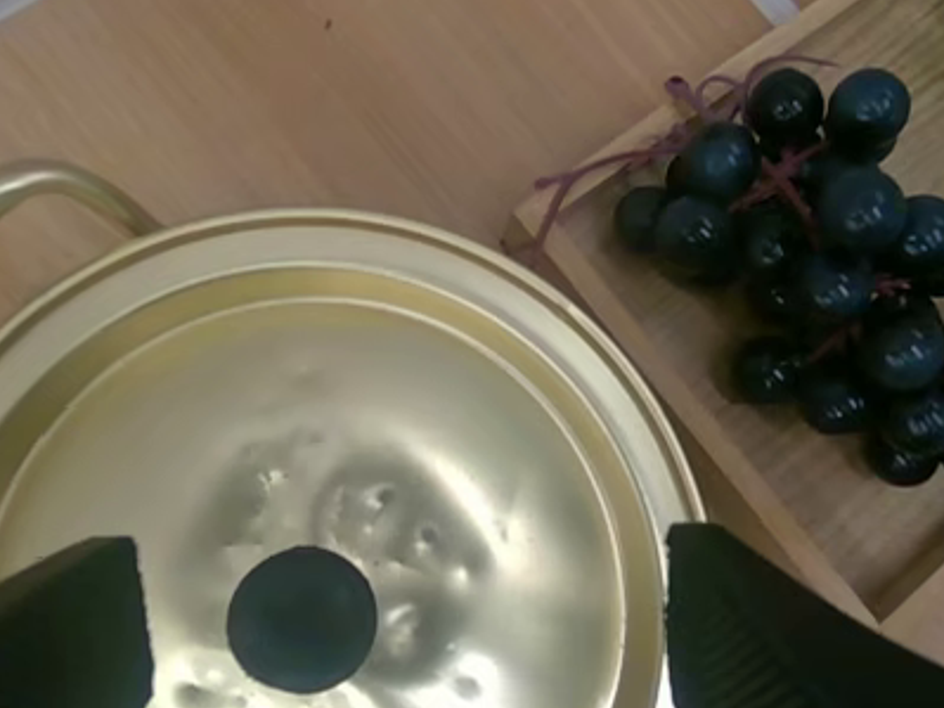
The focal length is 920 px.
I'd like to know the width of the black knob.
2.6 cm
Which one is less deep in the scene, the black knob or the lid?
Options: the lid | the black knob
the black knob
